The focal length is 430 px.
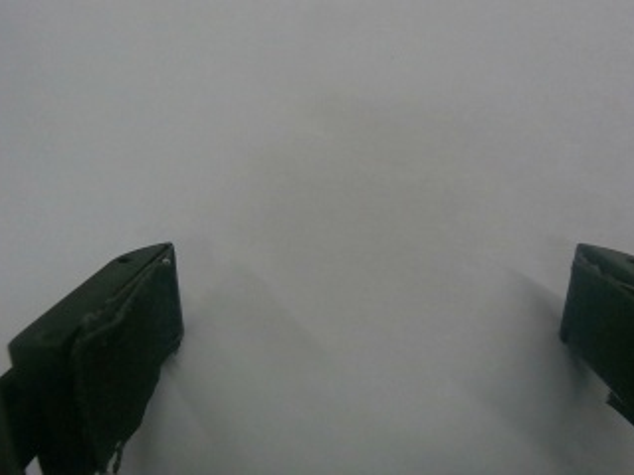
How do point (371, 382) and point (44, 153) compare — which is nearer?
point (371, 382)

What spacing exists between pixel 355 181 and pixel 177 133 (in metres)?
0.054

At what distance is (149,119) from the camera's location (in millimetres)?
131

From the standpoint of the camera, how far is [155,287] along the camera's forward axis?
0.262ft

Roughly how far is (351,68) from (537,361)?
3.98 inches

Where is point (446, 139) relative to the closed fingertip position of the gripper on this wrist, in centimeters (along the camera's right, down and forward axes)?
(2.5, -3.5, 1.3)

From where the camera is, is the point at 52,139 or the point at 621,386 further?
the point at 52,139

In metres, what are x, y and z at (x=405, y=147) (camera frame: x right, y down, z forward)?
(0.026, -0.026, 0.124)

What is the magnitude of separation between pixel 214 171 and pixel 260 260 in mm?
30

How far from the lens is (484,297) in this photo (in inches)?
4.17

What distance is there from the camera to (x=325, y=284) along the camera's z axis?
10.8 cm

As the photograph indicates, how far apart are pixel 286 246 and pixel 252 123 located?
0.136 feet

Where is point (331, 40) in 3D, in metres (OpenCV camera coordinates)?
(0.005, -0.066, 0.144)

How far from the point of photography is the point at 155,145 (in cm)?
12.6

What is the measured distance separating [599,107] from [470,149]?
0.153ft

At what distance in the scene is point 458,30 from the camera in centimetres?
14.7

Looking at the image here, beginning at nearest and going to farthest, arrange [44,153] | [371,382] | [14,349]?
[14,349]
[371,382]
[44,153]

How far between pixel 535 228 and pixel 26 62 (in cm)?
16.5

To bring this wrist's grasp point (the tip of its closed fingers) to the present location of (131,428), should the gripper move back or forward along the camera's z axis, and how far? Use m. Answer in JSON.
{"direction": "back", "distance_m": 0.041}

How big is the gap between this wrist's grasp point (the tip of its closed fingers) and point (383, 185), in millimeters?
23

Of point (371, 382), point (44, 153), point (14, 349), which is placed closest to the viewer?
point (14, 349)

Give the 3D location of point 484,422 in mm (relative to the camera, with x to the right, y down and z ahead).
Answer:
(37, 41, 94)

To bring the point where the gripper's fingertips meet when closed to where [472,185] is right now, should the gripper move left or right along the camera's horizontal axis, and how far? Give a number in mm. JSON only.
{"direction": "right", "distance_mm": 30}

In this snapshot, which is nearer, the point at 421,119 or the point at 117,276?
the point at 117,276

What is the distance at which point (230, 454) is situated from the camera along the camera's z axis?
0.308ft

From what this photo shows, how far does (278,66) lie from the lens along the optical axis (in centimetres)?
13.9

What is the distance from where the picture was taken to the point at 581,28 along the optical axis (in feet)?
0.484
